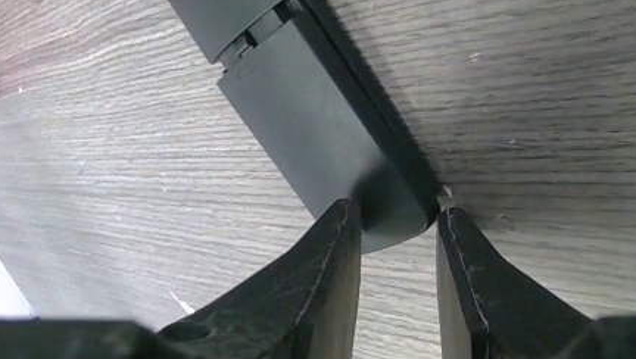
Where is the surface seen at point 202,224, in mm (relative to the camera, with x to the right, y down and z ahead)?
(-43, 17, 252)

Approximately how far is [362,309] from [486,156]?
0.086m

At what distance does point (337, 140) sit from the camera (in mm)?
146

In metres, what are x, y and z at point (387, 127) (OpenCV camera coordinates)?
(0.016, -0.012, 0.141)

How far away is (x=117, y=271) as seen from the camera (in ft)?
1.181

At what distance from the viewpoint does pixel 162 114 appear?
0.226 metres

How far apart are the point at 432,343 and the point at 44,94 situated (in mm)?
204

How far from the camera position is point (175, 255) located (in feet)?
0.944

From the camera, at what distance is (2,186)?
433mm

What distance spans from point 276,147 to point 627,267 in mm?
86

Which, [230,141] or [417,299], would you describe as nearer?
[417,299]

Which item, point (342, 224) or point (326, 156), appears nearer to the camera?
point (342, 224)

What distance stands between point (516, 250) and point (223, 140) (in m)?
0.104

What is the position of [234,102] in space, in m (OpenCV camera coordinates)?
(-0.020, -0.019, 0.161)

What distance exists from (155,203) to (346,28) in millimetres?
157

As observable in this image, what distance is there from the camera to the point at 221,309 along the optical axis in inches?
3.48

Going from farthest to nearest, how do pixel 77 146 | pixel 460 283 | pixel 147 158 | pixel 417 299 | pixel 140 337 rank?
pixel 77 146
pixel 147 158
pixel 417 299
pixel 460 283
pixel 140 337

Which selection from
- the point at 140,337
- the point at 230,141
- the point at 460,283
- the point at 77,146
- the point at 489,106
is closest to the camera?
the point at 140,337

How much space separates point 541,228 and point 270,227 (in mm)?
104

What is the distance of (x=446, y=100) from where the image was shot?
0.132 meters

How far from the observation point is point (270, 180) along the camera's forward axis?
0.654ft

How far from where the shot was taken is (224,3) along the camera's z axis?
0.484 feet

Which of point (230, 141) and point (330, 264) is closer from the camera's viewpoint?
point (330, 264)
